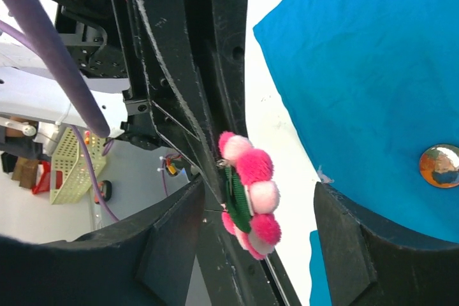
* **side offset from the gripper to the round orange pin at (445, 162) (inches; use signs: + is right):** +7.2
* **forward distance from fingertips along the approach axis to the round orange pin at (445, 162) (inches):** 3.4
